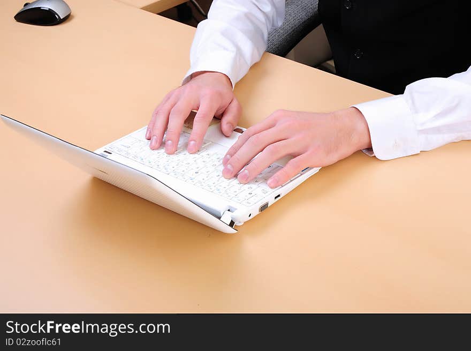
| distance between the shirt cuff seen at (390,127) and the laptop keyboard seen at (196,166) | 26.0 centimeters |
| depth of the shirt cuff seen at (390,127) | 101.8 centimeters |
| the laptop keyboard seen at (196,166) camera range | 97.1 centimeters |
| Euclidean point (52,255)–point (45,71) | 42.7 centimeters |
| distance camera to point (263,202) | 92.0 centimeters |
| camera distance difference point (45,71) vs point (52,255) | 33.3 centimeters |
